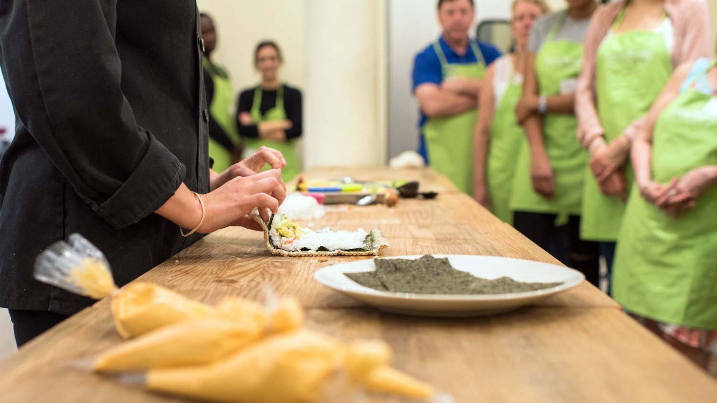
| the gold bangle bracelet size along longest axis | 6 centimeters. |
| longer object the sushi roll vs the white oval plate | The white oval plate. |
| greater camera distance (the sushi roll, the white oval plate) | The sushi roll. |
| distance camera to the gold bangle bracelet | 158 centimeters. |
